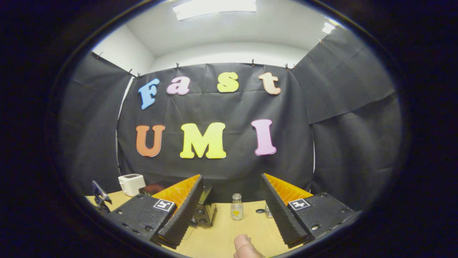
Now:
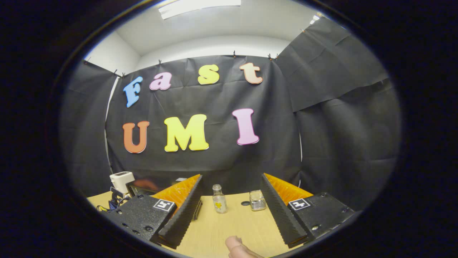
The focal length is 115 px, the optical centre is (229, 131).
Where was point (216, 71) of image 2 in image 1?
[235, 79]
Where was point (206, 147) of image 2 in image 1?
[224, 155]
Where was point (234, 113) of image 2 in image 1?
[253, 123]
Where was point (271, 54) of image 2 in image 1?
[288, 64]
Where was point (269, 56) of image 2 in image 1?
[286, 66]
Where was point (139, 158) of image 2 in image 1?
[152, 162]
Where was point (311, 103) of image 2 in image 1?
[327, 115]
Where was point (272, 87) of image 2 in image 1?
[290, 99]
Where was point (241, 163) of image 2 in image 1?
[257, 173]
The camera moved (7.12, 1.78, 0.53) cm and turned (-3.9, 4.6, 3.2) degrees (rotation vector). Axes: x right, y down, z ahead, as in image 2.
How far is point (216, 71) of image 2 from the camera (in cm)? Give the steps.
Same point in image 1: (235, 79)
Lens distortion: too large to triangulate
Estimated depth ≈ 92.3 cm
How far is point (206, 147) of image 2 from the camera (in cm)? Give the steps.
Same point in image 1: (224, 155)
Lens distortion: small
Without the rotation = (224, 155) rotated by (3.9, -4.6, -3.2) degrees = (216, 148)
Shift in x = 216 - 206 = 10 px
Pixels from centre = 216 - 229 = -13 px
Depth = (focal length * move right - pixels from centre * move ahead) / shift = (115 * 7.12 - (-13) * 0.53) / 10 = (818.8 - (-6.89)) / 10 = 825.69 / 10 = 82.6 cm
